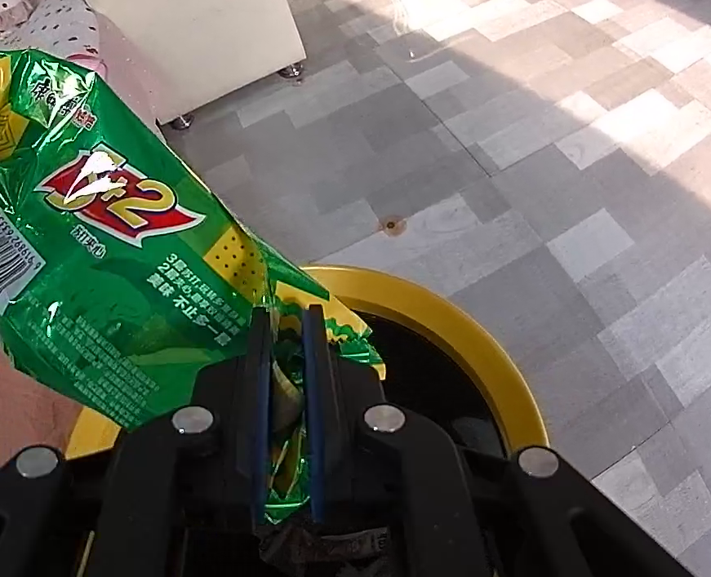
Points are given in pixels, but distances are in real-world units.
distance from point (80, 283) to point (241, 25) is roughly 123.1 cm
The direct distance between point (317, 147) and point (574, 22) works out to 84.5 cm.
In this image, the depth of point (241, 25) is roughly 112.8 cm.
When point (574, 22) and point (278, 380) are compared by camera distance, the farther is point (574, 22).
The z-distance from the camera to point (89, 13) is 91.6 cm.
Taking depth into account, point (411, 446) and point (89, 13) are 123.1 cm apart.
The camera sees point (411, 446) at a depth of 7.6 cm.
